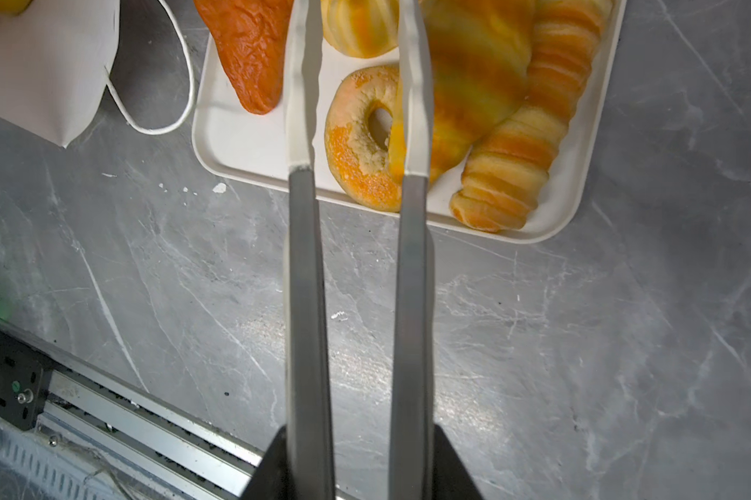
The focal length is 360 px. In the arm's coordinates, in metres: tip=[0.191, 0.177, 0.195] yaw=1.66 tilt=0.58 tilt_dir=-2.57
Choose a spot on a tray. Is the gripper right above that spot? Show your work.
Tray: at (243, 151)
Where the gripper would land: (354, 442)
Offset right in the image ~ -0.152 m
Offset up in the image ~ 0.128 m
Image right, in the arm's axes = (cos(yaw), sin(yaw)) = (cos(1.66), sin(1.66)) = (-0.089, 0.996)
Image up, in the arm's axes = (-sin(yaw), cos(yaw)) = (-0.996, -0.089)
Move = offset right * image right + offset up * image up = -0.152 * (-0.089, 0.996) + 0.128 * (-0.996, -0.089) = (-0.114, -0.163) m
Target = tip + move = (0.191, 0.177) + (-0.114, -0.163) = (0.077, 0.014) m
Distance to move = sqrt((-0.114)**2 + (-0.163)**2) = 0.199 m
Lined up (within 0.02 m)? 0.199 >= 0.02, so no
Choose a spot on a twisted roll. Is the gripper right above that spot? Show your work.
Twisted roll: at (476, 51)
Where the gripper would land: (354, 442)
Offset right in the image ~ 0.035 m
Offset up in the image ~ 0.143 m
Image right, in the arm's axes = (cos(yaw), sin(yaw)) = (cos(1.66), sin(1.66)) = (-0.089, 0.996)
Image up, in the arm's axes = (-sin(yaw), cos(yaw)) = (-0.996, -0.089)
Move = offset right * image right + offset up * image up = 0.035 * (-0.089, 0.996) + 0.143 * (-0.996, -0.089) = (-0.146, 0.022) m
Target = tip + move = (0.191, 0.177) + (-0.146, 0.022) = (0.045, 0.199) m
Distance to move = sqrt((-0.146)**2 + 0.022**2) = 0.148 m
Lined up (within 0.02 m)? 0.148 >= 0.02, so no
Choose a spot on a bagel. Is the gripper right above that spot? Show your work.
Bagel: at (352, 157)
Where the gripper would land: (354, 442)
Offset right in the image ~ -0.044 m
Offset up in the image ~ 0.107 m
Image right, in the arm's axes = (cos(yaw), sin(yaw)) = (cos(1.66), sin(1.66)) = (-0.089, 0.996)
Image up, in the arm's axes = (-sin(yaw), cos(yaw)) = (-0.996, -0.089)
Move = offset right * image right + offset up * image up = -0.044 * (-0.089, 0.996) + 0.107 * (-0.996, -0.089) = (-0.103, -0.053) m
Target = tip + move = (0.191, 0.177) + (-0.103, -0.053) = (0.088, 0.124) m
Distance to move = sqrt((-0.103)**2 + (-0.053)**2) = 0.116 m
Lined up (within 0.02 m)? 0.116 >= 0.02, so no
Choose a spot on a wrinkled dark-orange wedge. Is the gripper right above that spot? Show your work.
Wrinkled dark-orange wedge: at (249, 19)
Where the gripper would land: (354, 442)
Offset right in the image ~ -0.116 m
Offset up in the image ~ 0.201 m
Image right, in the arm's axes = (cos(yaw), sin(yaw)) = (cos(1.66), sin(1.66)) = (-0.089, 0.996)
Image up, in the arm's axes = (-sin(yaw), cos(yaw)) = (-0.996, -0.089)
Move = offset right * image right + offset up * image up = -0.116 * (-0.089, 0.996) + 0.201 * (-0.996, -0.089) = (-0.190, -0.133) m
Target = tip + move = (0.191, 0.177) + (-0.190, -0.133) = (0.001, 0.044) m
Distance to move = sqrt((-0.190)**2 + (-0.133)**2) = 0.232 m
Lined up (within 0.02 m)? 0.232 >= 0.02, so no
